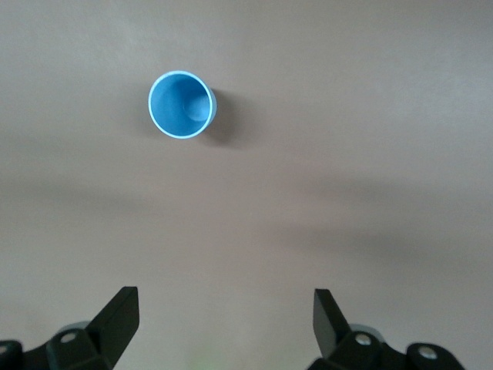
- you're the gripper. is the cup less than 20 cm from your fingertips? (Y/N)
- N
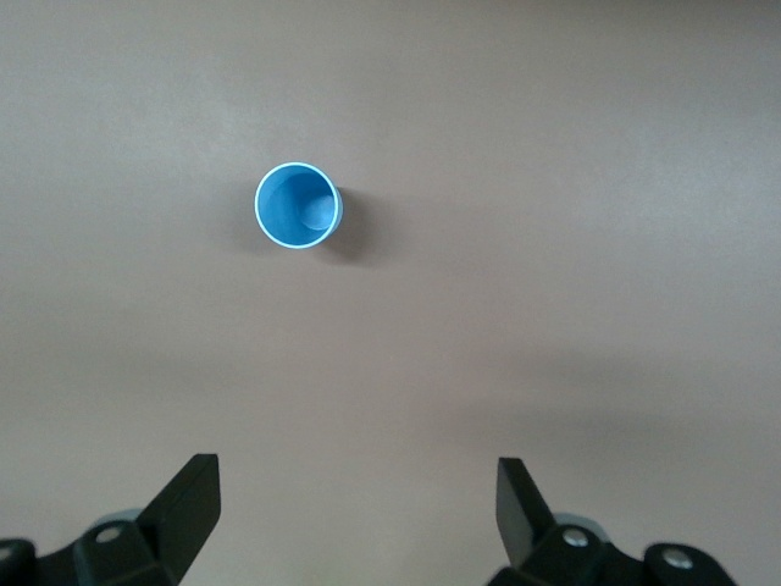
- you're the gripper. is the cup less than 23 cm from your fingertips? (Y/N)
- N
